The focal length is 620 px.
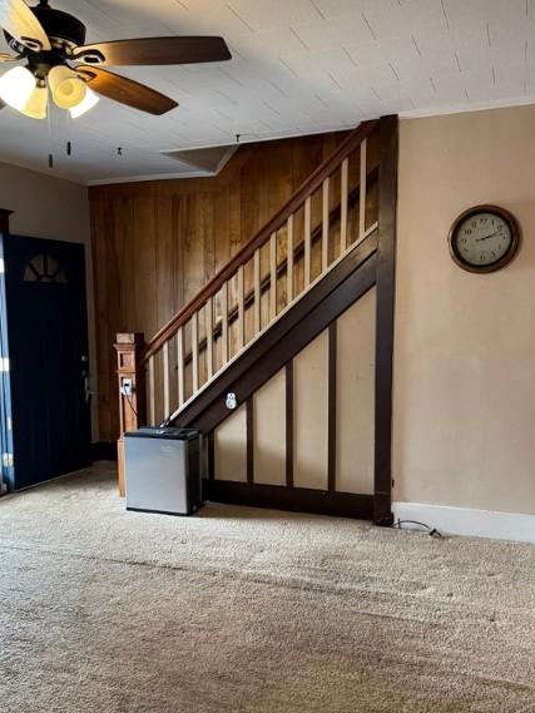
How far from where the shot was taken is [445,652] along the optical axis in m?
2.64

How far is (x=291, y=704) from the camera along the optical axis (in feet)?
7.48

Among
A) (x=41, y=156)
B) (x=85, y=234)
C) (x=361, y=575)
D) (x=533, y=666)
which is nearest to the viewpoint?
(x=533, y=666)

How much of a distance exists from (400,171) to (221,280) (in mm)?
1436

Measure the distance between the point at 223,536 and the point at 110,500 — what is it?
123 centimetres

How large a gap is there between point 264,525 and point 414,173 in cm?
250

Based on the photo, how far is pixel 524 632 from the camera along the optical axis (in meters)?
2.81

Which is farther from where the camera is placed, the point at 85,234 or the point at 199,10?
the point at 85,234

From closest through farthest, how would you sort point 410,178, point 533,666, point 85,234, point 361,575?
point 533,666
point 361,575
point 410,178
point 85,234

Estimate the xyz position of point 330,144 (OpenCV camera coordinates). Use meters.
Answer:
(0.49, -1.67, 5.00)

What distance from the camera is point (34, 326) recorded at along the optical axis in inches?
204

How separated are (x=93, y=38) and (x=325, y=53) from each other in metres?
1.07

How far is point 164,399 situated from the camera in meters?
4.95

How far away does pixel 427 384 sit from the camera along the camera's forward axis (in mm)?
4064

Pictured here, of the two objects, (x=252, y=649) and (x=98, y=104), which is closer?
(x=252, y=649)

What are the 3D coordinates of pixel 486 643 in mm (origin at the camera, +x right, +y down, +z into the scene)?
(962, 1261, 2716)

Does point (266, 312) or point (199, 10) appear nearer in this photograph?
point (199, 10)

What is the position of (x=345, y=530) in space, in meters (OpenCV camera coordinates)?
(0.51, 1.15, 4.08)

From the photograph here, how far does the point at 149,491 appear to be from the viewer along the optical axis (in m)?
4.48

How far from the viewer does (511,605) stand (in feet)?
10.0

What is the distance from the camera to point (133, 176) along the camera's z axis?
18.7ft

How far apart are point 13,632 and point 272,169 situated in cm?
395

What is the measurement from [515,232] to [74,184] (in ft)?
12.9
